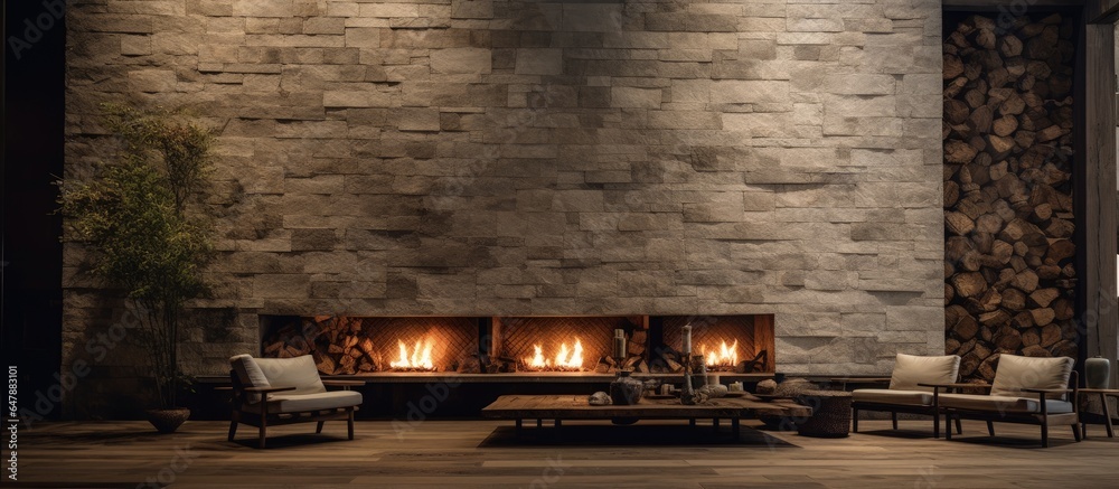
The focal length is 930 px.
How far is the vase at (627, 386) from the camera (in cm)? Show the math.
Endpoints: (609, 388), (644, 388)
Physical size ≈ 24.9 cm
Apparent size = 644 − 609 = 35 px
Distance from the camera = focal length × physical size / apparent size = 930 × 24.9 / 35 = 661.6 cm
